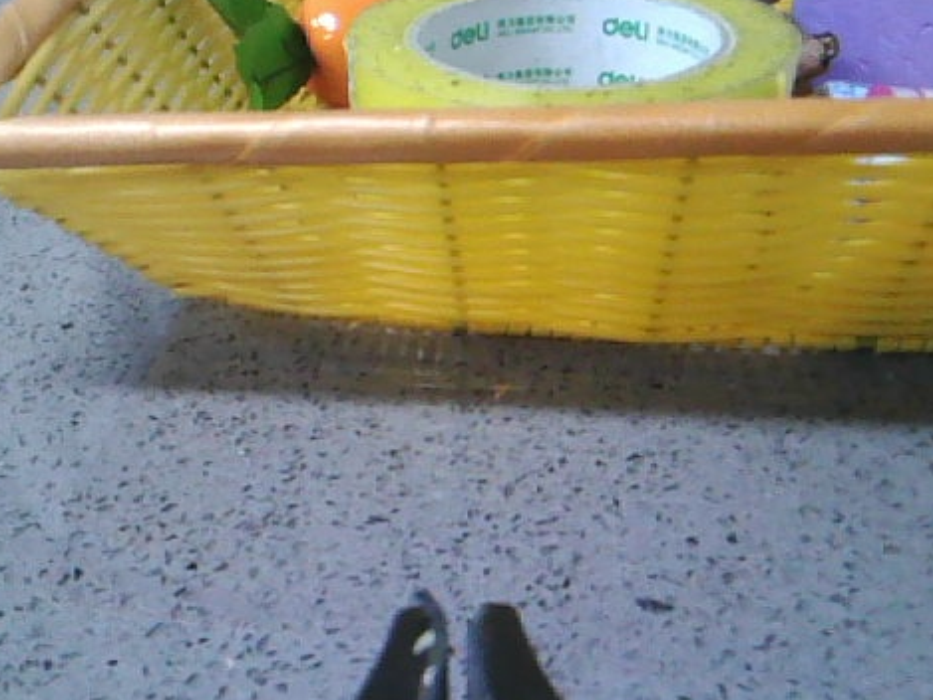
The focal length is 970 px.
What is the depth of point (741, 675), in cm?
16.1
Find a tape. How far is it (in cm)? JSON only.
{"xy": [544, 38], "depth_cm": 28.4}
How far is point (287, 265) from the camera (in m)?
0.221
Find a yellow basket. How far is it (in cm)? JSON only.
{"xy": [822, 223], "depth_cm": 18.2}
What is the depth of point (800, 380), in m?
0.223
